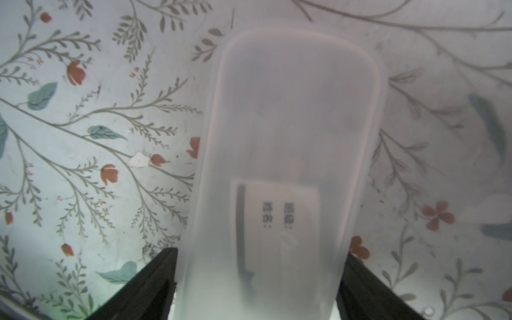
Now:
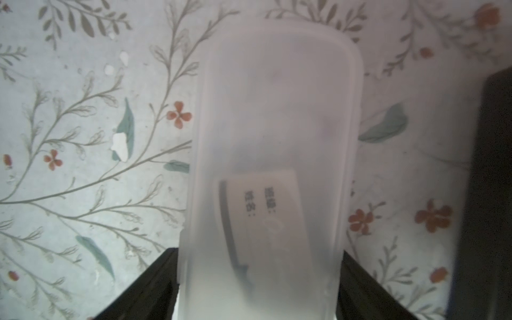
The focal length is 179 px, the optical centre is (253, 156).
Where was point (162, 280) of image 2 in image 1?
on the gripper
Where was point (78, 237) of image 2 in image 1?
[472, 95]
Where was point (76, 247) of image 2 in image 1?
[464, 108]
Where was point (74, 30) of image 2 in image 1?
out of view
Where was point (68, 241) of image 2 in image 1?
[455, 98]
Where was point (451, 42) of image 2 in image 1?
out of view
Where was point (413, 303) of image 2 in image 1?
out of view
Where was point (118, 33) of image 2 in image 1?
out of view
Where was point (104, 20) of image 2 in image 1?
out of view
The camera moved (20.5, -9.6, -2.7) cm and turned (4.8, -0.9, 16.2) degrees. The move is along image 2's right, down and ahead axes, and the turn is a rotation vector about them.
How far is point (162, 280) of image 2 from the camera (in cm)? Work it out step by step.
Match in image 1: it moves with the camera, so can't triangulate
Depth: about 8.0 cm
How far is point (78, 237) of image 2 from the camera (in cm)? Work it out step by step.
Match in image 1: (472, 95)
Lens distortion: small, but non-square pixels can throw off triangulation
Depth: about 11.3 cm
